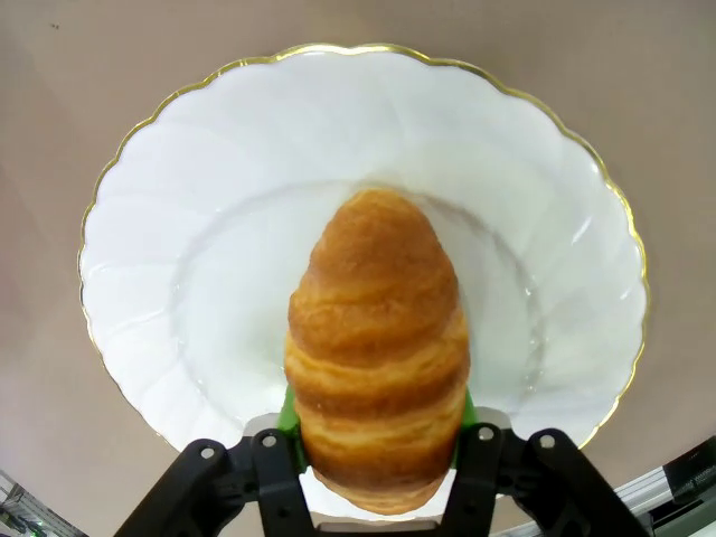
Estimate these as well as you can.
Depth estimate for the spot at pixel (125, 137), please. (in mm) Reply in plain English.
Maybe 114 millimeters.
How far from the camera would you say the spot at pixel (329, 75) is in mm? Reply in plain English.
Roughly 90 millimeters.
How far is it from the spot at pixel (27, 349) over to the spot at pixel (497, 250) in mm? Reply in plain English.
roughly 261 millimeters
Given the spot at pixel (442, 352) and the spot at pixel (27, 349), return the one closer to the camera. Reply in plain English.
The spot at pixel (442, 352) is nearer.
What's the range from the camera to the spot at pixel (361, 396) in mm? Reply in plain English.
Somewhere near 97 millimeters.
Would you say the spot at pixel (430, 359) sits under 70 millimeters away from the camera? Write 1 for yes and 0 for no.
0
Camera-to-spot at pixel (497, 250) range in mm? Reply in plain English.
The camera is 116 millimeters from the spot at pixel (497, 250).
